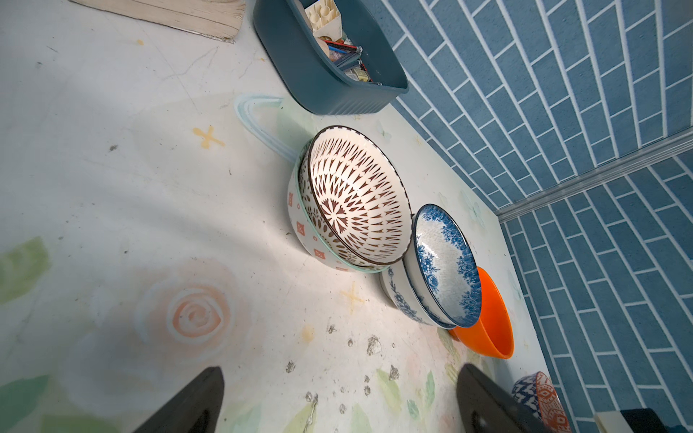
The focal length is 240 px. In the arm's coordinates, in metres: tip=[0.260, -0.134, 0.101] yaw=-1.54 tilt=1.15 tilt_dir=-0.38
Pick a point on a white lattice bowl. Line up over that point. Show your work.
White lattice bowl: at (356, 202)
Going straight down, the gripper lands at: (242, 373)
Offset right in the image ≈ 0.080 m
Offset up in the image ≈ 0.147 m
Image right, in the arm's axes = (cos(yaw), sin(yaw)) = (cos(-1.54), sin(-1.54)) = (0.031, -1.000)
Image up, in the arm's axes = (-sin(yaw), cos(yaw)) = (1.000, 0.031)
Move = offset right * image right + offset up * image up = 0.080 * (0.031, -1.000) + 0.147 * (1.000, 0.031) = (0.149, -0.075) m
Target = tip + move = (0.260, -0.134) + (0.149, -0.075) = (0.409, -0.209) m
Length of the move = sqrt(0.149^2 + (-0.075)^2) = 0.167 m
Lined up before moving (within 0.02 m)? 0.167 >= 0.02, so no
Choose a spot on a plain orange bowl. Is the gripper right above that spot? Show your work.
Plain orange bowl: at (491, 322)
Going straight down, the gripper lands at: (242, 373)
Offset right in the image ≈ 0.315 m
Offset up in the image ≈ 0.060 m
Image right, in the arm's axes = (cos(yaw), sin(yaw)) = (cos(-1.54), sin(-1.54)) = (0.031, -1.000)
Image up, in the arm's axes = (-sin(yaw), cos(yaw)) = (1.000, 0.031)
Move = offset right * image right + offset up * image up = 0.315 * (0.031, -1.000) + 0.060 * (1.000, 0.031) = (0.070, -0.313) m
Target = tip + move = (0.260, -0.134) + (0.070, -0.313) = (0.330, -0.447) m
Length of the move = sqrt(0.070^2 + (-0.313)^2) = 0.321 m
Lined up (within 0.02 m)? 0.321 >= 0.02, so no
